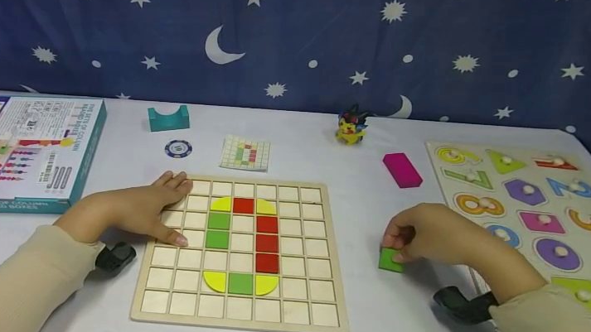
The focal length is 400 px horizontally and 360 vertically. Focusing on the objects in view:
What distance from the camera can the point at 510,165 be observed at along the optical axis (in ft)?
2.163

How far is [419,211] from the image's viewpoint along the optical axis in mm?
452

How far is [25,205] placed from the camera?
41.6 centimetres

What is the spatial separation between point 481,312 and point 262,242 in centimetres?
22.2

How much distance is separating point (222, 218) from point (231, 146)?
0.149 m

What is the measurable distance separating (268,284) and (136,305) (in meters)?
0.142

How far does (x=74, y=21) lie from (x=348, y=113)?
0.413m

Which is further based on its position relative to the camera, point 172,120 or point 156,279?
point 172,120

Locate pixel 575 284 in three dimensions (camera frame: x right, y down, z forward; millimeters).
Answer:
(306, 149, 512)

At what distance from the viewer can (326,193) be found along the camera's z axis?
0.550 meters

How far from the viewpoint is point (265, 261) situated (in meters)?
0.451

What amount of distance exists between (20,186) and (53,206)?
0.164ft

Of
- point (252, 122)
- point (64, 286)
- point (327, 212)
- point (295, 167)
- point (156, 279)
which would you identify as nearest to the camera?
point (64, 286)

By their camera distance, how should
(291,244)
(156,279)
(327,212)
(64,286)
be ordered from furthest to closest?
(327,212)
(291,244)
(156,279)
(64,286)

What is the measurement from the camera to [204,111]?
642mm

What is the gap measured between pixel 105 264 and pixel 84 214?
65mm

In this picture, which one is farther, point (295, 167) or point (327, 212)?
point (295, 167)

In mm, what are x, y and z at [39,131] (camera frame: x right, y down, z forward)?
(-349, -54, 491)

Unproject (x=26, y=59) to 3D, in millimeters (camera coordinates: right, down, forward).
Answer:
(-408, -184, 546)

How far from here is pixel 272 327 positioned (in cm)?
39.9

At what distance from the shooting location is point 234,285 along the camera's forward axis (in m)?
0.418

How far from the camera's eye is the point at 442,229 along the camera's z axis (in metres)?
0.423
